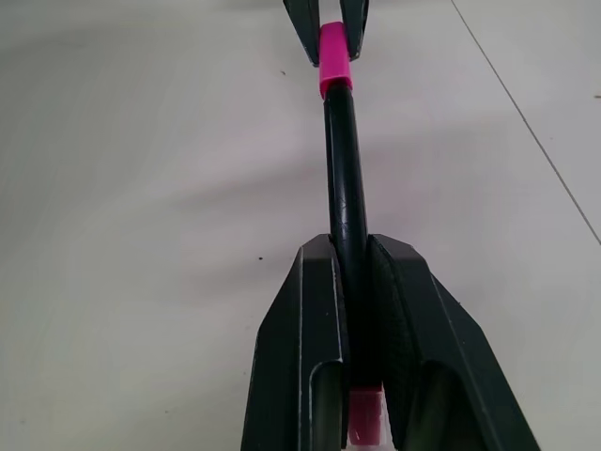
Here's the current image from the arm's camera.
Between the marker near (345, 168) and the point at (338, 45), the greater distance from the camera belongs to the point at (338, 45).
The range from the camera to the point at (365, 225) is 93 mm.
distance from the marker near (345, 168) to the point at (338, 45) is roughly 53 mm
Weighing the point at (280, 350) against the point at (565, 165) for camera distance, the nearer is the point at (280, 350).
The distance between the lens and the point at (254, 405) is 55 mm.
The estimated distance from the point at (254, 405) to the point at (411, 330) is 27 mm.
